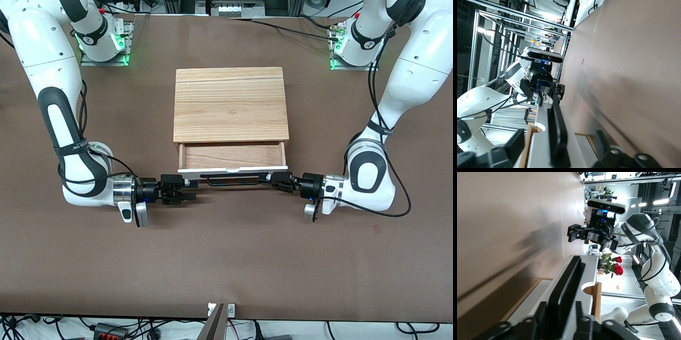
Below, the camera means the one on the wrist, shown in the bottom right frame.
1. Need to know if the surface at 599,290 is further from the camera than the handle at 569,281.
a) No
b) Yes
b
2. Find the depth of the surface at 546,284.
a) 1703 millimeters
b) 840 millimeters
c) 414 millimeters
c
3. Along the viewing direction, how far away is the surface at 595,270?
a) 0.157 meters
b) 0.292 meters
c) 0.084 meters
b
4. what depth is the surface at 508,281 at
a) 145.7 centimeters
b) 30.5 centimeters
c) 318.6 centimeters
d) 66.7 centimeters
b
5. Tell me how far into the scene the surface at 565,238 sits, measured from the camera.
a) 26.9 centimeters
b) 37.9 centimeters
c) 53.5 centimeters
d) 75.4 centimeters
d
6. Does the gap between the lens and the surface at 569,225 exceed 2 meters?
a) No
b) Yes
a
